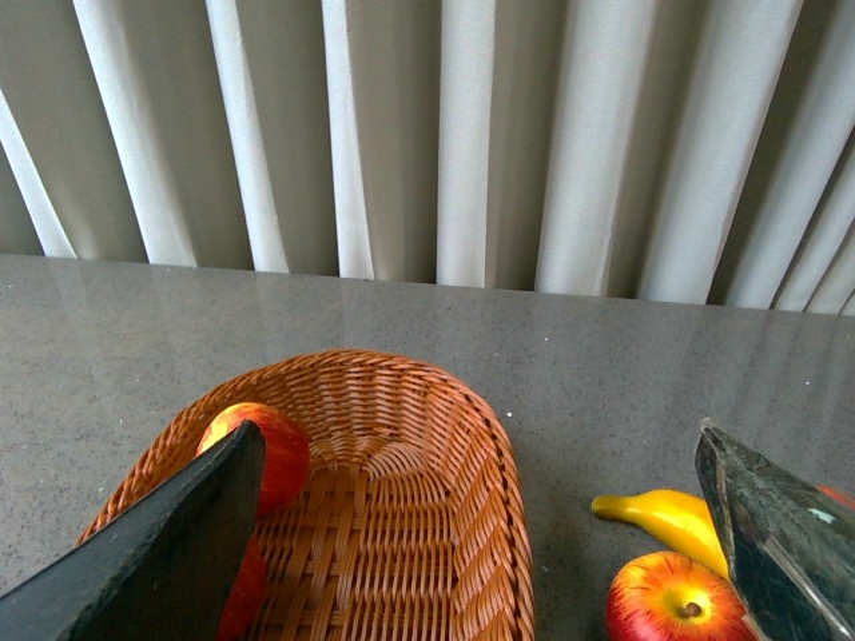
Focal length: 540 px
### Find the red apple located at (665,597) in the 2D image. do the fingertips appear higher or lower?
Higher

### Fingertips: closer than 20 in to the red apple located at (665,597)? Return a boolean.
True

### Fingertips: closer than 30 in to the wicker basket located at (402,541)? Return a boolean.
True

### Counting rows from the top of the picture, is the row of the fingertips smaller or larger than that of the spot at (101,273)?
Larger

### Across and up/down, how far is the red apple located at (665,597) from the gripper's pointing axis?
Right by 4.5 in; down by 7.3 in

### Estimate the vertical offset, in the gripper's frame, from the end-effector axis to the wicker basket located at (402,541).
Down by 8.8 in

